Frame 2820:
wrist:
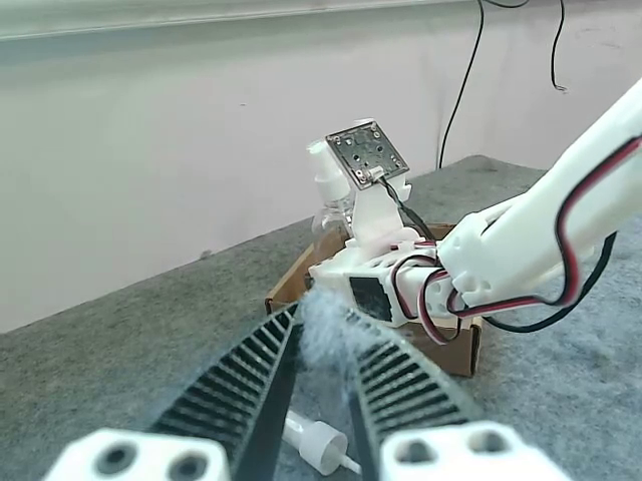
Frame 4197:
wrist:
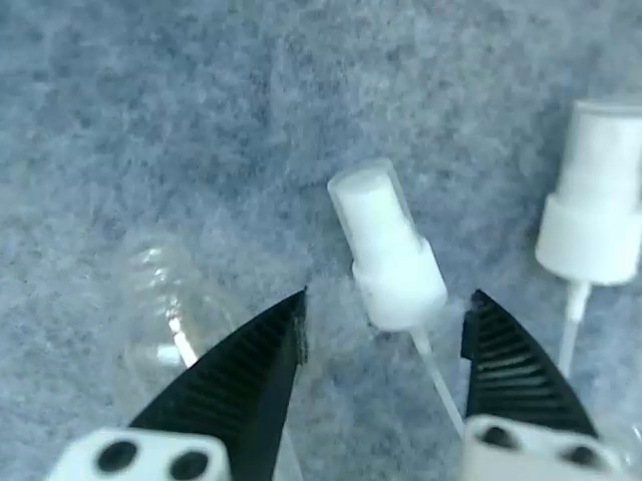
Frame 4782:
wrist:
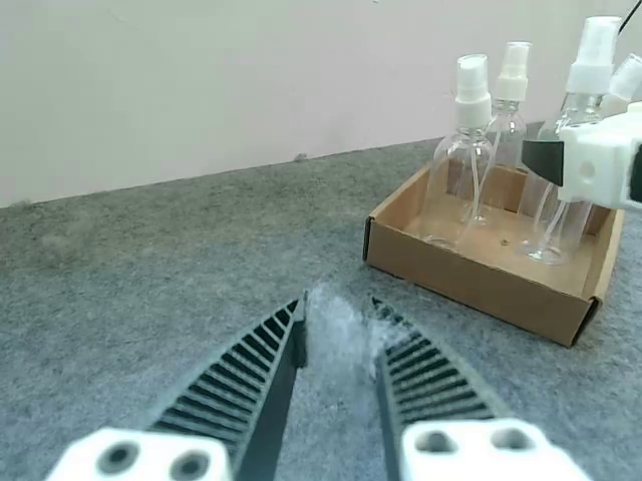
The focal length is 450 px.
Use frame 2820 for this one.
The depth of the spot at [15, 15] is 34.8 cm.
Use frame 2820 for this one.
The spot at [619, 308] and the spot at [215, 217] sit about 38.7 cm from each other.
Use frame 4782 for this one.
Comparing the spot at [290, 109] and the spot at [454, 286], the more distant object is the spot at [290, 109].
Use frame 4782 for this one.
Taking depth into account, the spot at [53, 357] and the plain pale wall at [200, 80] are 26.5 cm apart.
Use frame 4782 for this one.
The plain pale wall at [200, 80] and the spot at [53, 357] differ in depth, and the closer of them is the spot at [53, 357].
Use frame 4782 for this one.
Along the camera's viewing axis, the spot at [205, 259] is 34.5 cm out.
